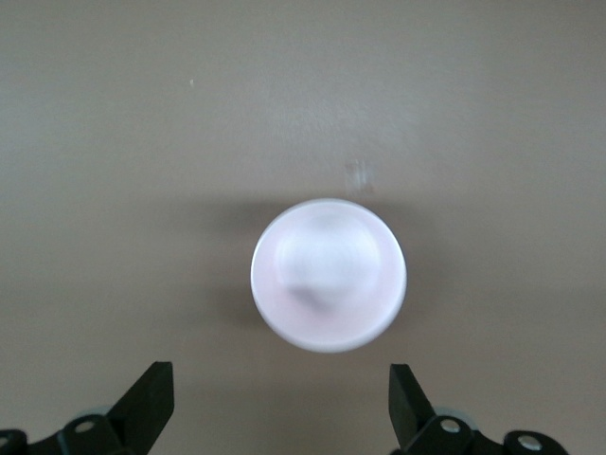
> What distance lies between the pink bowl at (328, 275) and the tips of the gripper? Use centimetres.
Something like 16.7cm.
